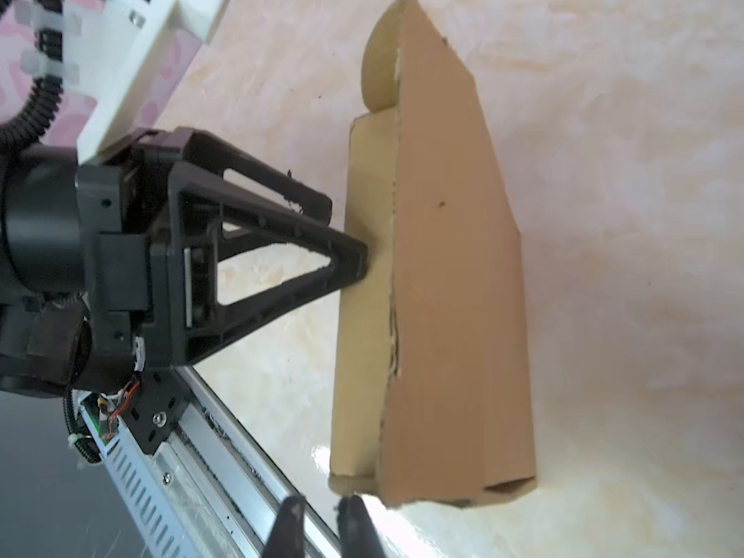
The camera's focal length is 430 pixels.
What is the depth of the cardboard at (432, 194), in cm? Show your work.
Physical span ≈ 14.7 cm
Edge pixels: (432, 24), (432, 500)
Span in the image = 500 − 24 = 476 px
Distance from the camera = focal length × physical span ÷ span in the image = 430 × 14.7 ÷ 476 = 13.3 cm
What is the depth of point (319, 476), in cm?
31.8
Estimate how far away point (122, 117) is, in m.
0.15
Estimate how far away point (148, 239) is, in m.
0.14
